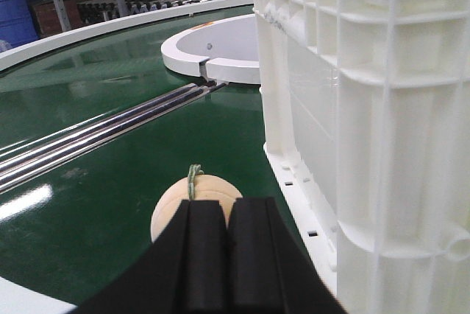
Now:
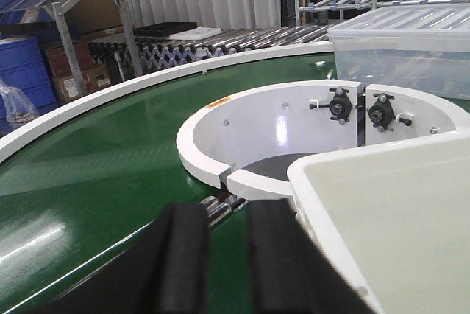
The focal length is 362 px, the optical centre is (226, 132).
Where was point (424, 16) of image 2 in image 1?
out of view
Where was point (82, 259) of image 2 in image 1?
[73, 121]
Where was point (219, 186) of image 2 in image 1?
[199, 74]
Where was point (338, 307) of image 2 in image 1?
on the gripper
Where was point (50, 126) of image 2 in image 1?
[39, 51]
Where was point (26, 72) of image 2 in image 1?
[13, 27]
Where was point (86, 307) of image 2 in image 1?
on the gripper
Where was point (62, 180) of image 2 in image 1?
[53, 82]
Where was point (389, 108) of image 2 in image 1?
hidden
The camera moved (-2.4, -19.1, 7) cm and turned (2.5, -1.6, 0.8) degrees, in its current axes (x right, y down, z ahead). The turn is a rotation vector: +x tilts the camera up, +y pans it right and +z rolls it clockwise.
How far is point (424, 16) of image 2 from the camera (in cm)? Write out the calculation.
In image 1: out of view, so can't triangulate
Depth: about 112.5 cm
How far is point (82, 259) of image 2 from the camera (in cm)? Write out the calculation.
In image 1: (73, 121)
Lens distortion: small
Corrected for the turn = (73, 121) rotated by (-2.5, 1.6, -0.8) degrees = (85, 139)
Disparity in y = 139 - 259 = -120 px
Pixels from centre = 139 - 132 = 7 px
Depth = (focal length * move down - pixels from centre * move ahead) / disparity = (362 * (-19.1) - 7 * 7) / (-120) = (-6914.2 - 49) / (-120) = -6963.2 / (-120) = 58.0 cm
